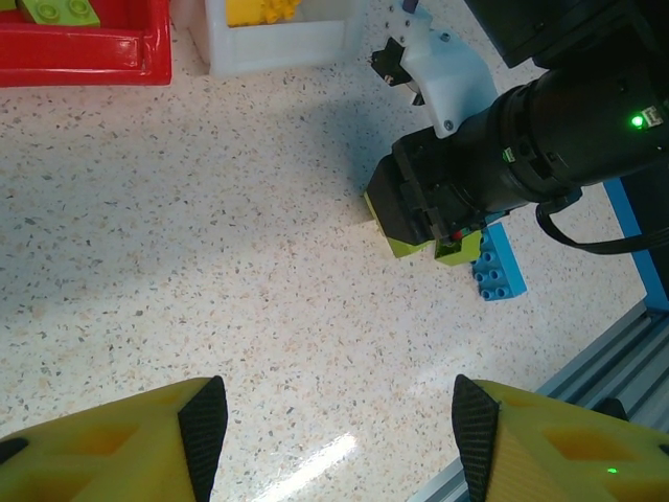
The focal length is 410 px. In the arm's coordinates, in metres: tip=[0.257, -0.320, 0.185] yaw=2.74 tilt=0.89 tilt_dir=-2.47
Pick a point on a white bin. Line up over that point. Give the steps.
White bin: at (324, 33)
Where the gripper would land: (192, 377)
Gap right in the picture ~ 0.058 m
Gap up in the picture ~ 0.234 m
Picture right, in the arm's axes = (cos(yaw), sin(yaw)) = (cos(2.74), sin(2.74)) = (-0.920, 0.391)
Picture up, in the arm's axes = (-sin(yaw), cos(yaw)) = (-0.391, -0.920)
Move = gap right * picture right + gap up * picture up = 0.058 * (-0.920, 0.391) + 0.234 * (-0.391, -0.920) = (-0.145, -0.193) m
Target = tip + move = (0.257, -0.320) + (-0.145, -0.193) = (0.112, -0.513) m
Length of the move = sqrt((-0.145)**2 + (-0.193)**2) = 0.241 m
Lined up to begin with (within 0.02 m)? 0.241 >= 0.02, so no
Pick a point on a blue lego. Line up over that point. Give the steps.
Blue lego: at (498, 276)
Where the gripper would land: (192, 377)
Gap right in the picture ~ 0.233 m
Gap up in the picture ~ 0.081 m
Picture right, in the arm's axes = (cos(yaw), sin(yaw)) = (cos(2.74), sin(2.74)) = (-0.920, 0.391)
Picture up, in the arm's axes = (-sin(yaw), cos(yaw)) = (-0.391, -0.920)
Move = gap right * picture right + gap up * picture up = 0.233 * (-0.920, 0.391) + 0.081 * (-0.391, -0.920) = (-0.246, 0.017) m
Target = tip + move = (0.257, -0.320) + (-0.246, 0.017) = (0.011, -0.303) m
Length of the move = sqrt((-0.246)**2 + 0.017**2) = 0.247 m
Lined up to begin with (within 0.02 m)? 0.247 >= 0.02, so no
